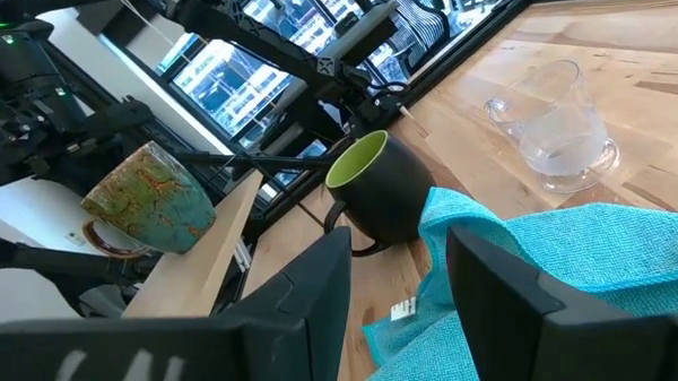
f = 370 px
Can you tell me if the cup located at <149, 199> is right or left of the blue cloth located at <636, 256> in this shot?
Options: left | right
Answer: left
To narrow the gripper's gap from the small white tag located at <405, 308>, is a move to the left or to the right needed?
Options: left | right
Answer: right
For the handle located at <377, 247>, the stationary target, which direction must the cup located at <149, 199> be moved horizontally in the image?
Options: left | right
Answer: right
If the robot picked up the green-lined dark mug located at <380, 182> and carried it to the blue cloth located at <636, 256>, would that object end up farther from the camera or closer to it than where it started?
Options: closer | farther
Answer: closer
